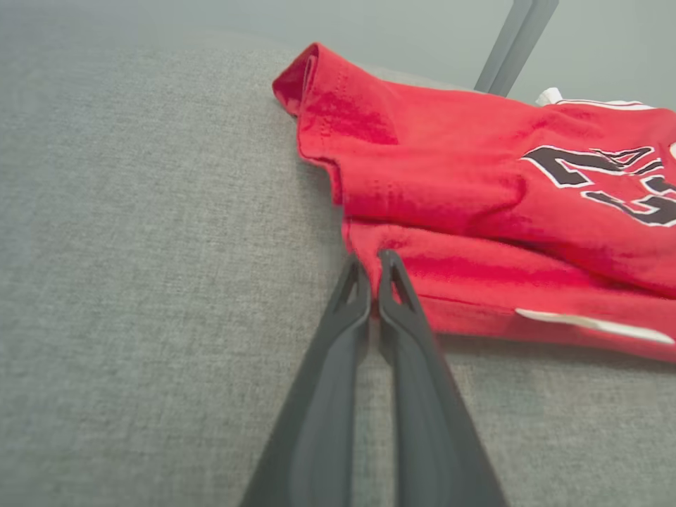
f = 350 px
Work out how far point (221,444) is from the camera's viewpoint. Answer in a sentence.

Seen from the camera, point (221,444) lies at a depth of 3.9 inches.

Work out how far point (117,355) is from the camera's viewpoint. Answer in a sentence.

Seen from the camera, point (117,355) lies at a depth of 4.2 inches.

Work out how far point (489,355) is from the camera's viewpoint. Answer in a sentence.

Seen from the camera, point (489,355) lies at a depth of 5.0 inches.

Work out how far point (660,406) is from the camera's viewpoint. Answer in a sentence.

Seen from the camera, point (660,406) lies at a depth of 4.9 inches.

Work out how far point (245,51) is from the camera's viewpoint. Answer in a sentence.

Seen from the camera, point (245,51) lies at a depth of 10.2 inches.

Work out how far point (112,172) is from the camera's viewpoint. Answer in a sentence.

Seen from the camera, point (112,172) lies at a depth of 6.0 inches.

